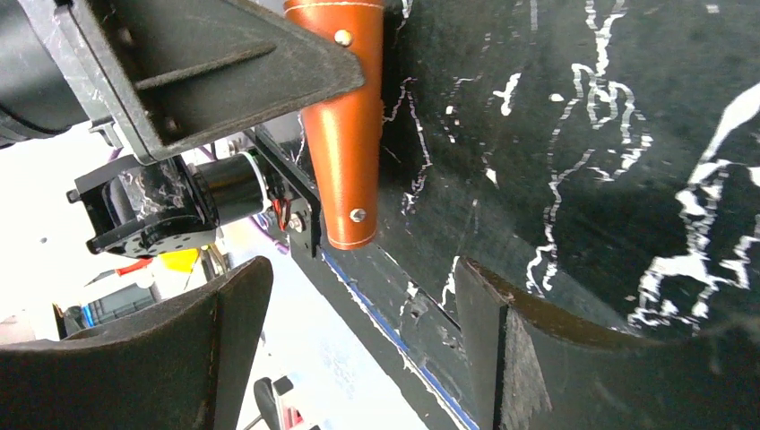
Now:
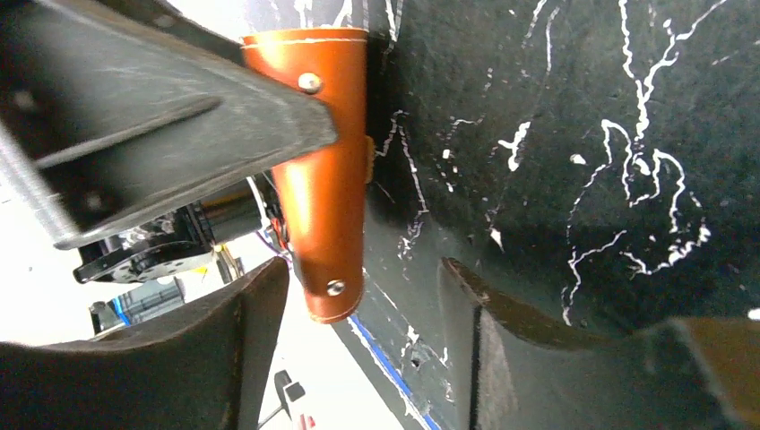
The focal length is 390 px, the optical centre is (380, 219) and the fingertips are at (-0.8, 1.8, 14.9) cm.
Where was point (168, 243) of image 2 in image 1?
[178, 216]
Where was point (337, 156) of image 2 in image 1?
[362, 100]
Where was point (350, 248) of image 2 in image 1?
[369, 185]
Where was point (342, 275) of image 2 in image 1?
[363, 206]
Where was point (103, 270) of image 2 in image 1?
[116, 241]
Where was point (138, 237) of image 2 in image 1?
[151, 210]
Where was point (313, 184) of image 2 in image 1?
[341, 126]
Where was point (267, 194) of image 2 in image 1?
[269, 176]
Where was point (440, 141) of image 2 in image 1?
[444, 99]
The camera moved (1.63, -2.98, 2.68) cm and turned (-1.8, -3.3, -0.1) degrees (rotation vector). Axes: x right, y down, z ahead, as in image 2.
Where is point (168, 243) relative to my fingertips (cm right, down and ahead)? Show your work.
Same point in image 1: (178, 216)
Lens distortion: small
Without the rotation = (178, 216) rotated by (1.8, 3.3, 0.1) degrees = (206, 204)
Disparity in y = 204 - 243 = -39 px
Pixels from centre = 204 - 219 = -15 px
Depth = (focal length · move down - pixels from centre · move ahead) / disparity = (390 · (-2.98) - (-15) · 2.68) / (-39) = (-1162.2 - (-40.2)) / (-39) = -1122 / (-39) = 28.8 cm
Right of the camera ≈ -15.9 cm
Down from the camera ≈ 1.8 cm
From the fingertips = (right, down, depth) - fingertips = (-15.9, 1.8, 28.8) - (-0.8, 1.8, 14.9) = (-15.1, 0.0, 13.9) cm
If I closed now, would that point be between the fingertips? no
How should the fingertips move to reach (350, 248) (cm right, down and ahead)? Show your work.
Same point in image 1: (369, 185)
Lens distortion: small
Without the rotation = (369, 185) rotated by (1.8, 3.3, 0.1) degrees = (392, 173)
Disparity in y = 173 - 248 = -75 px
Pixels from centre = 173 - 219 = -46 px
Depth = (focal length · move down - pixels from centre · move ahead) / disparity = (390 · (-2.98) - (-46) · 2.68) / (-75) = (-1162.2 - (-123.28)) / (-75) = -1038.92 / (-75) = 13.9 cm
Right of the camera = (x - centre x) · depth / focal length = (350 - 380) · 13.9 / 390 = -1.1 cm
Down from the camera = (y - centre y) · depth / focal length = (248 - 219) · 13.9 / 390 = 1.0 cm
From the fingertips = (right, down, depth) - fingertips = (-1.1, 1.0, 13.9) - (-0.8, 1.8, 14.9) = (-0.3, -0.8, -1.0) cm
If I closed now, would that point be between the fingertips? maybe
